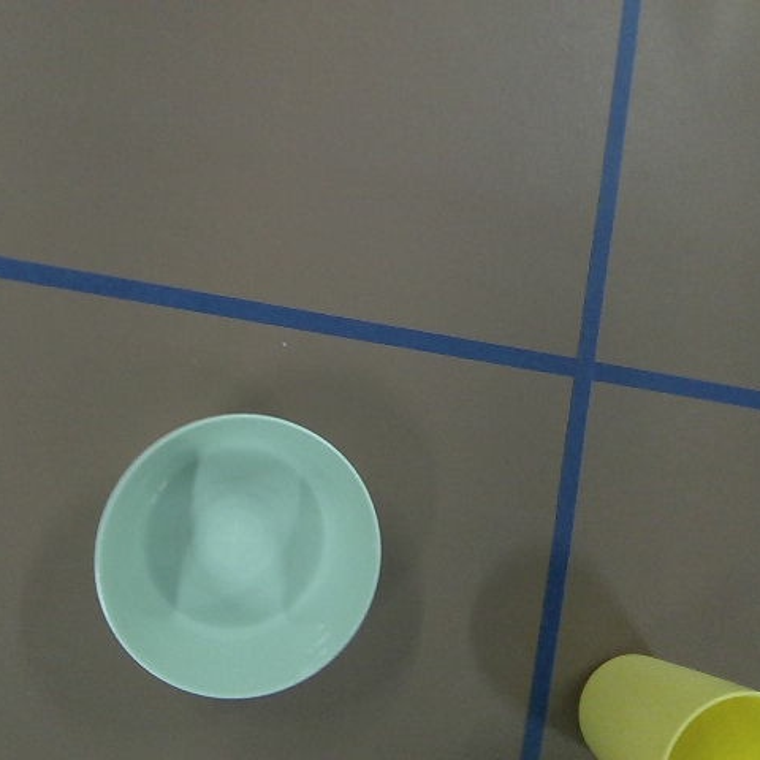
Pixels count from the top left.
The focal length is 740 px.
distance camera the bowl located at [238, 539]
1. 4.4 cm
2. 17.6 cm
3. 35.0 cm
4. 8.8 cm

3

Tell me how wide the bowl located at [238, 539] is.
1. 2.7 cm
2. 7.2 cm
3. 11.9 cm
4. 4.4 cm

3

